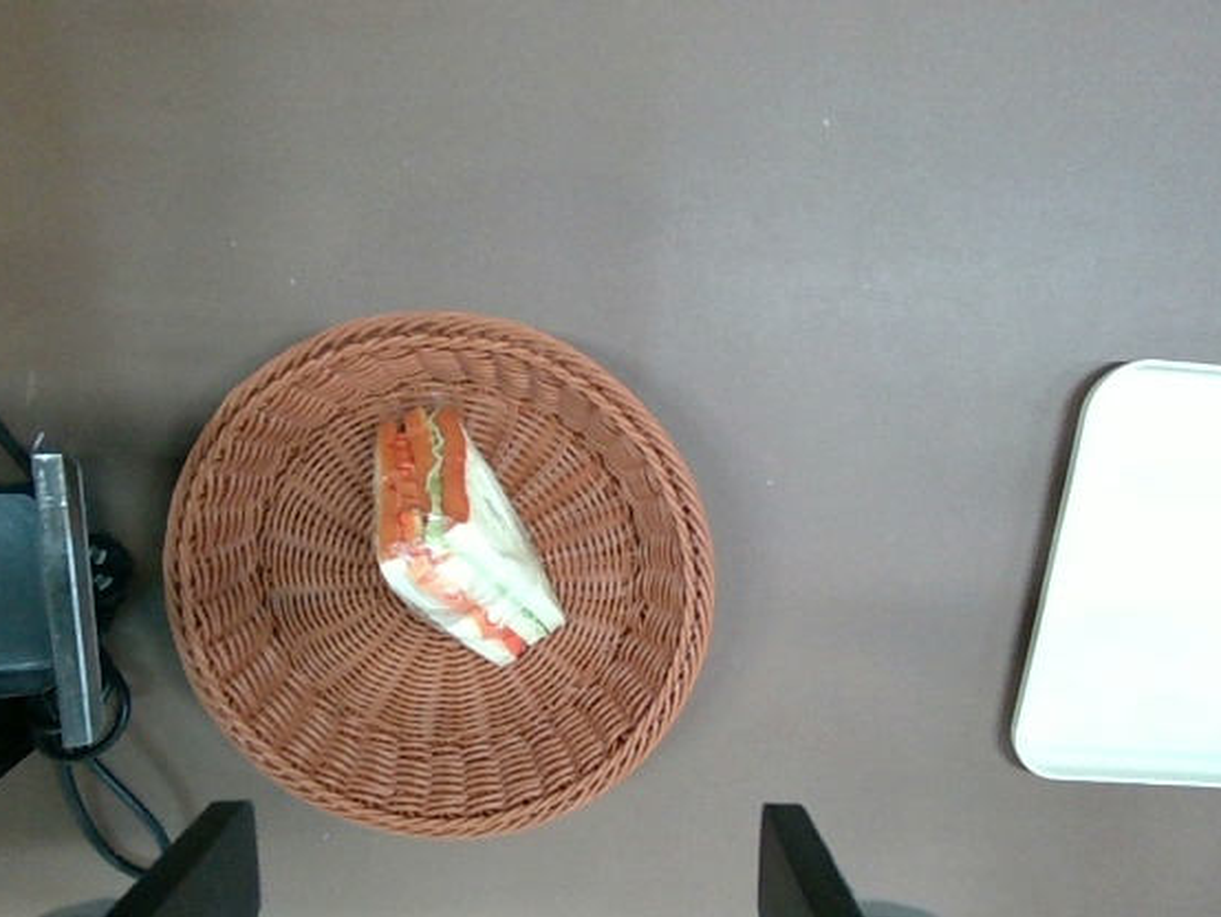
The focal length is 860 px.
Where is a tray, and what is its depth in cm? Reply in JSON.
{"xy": [1171, 598], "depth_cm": 53.0}
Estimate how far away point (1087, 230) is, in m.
0.476
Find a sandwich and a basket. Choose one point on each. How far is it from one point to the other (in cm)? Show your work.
Sandwich: pixel (457, 541), depth: about 37.2 cm
Basket: pixel (437, 748), depth: about 52.2 cm
Gap in the image plane: about 13.1 cm
Depth gap = 52.2 - 37.2 = 15.0 cm
Straight-line distance = sqrt(gap in the image plane^2 + depth gap^2) = sqrt(13.1^2 + 15.0^2) = 19.9 cm
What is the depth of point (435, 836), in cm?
49.1
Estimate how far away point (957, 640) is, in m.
0.534
